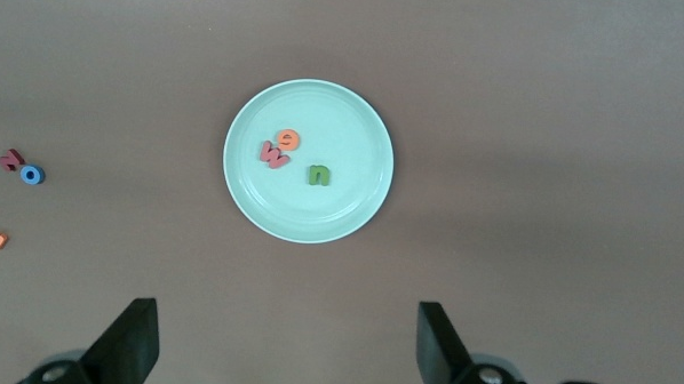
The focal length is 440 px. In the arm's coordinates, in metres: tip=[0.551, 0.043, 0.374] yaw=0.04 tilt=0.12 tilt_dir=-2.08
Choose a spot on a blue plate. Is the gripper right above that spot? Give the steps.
Blue plate: pixel (344, 137)
Where the gripper would land: (327, 134)
Error right in the picture ≈ 0.021 m
Error up in the picture ≈ -0.004 m
Picture right, in the arm's axes = (cos(yaw), sin(yaw)) = (cos(0.04), sin(0.04)) = (0.999, 0.040)
Picture up, in the arm's axes = (-sin(yaw), cos(yaw)) = (-0.040, 0.999)
Move = error right × picture right + error up × picture up = 0.021 × (0.999, 0.040) + (-0.004) × (-0.040, 0.999) = (0.021, -0.003) m
New position = tip + move = (0.551, 0.043) + (0.021, -0.003) = (0.572, 0.040) m
Length of the move = √(0.021² + (-0.003)²) = 0.021 m
Lined up (within 0.02 m)? 0.021 ≥ 0.02, so no
